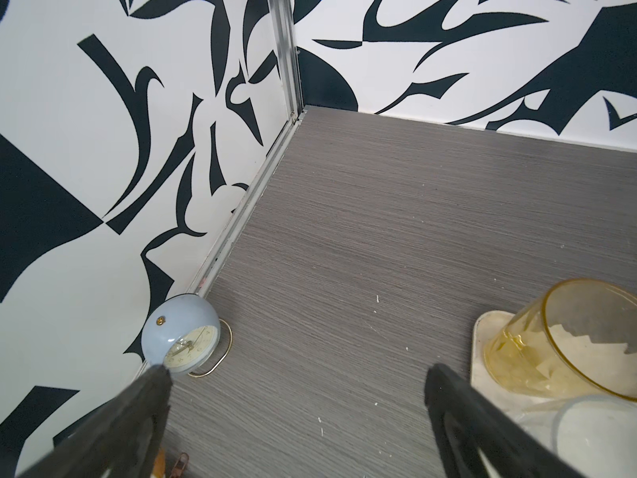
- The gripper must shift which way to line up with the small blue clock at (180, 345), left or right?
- left
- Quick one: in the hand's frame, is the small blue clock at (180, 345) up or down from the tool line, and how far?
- down: 15.8 cm
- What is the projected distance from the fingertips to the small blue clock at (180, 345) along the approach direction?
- roughly 15.4 cm
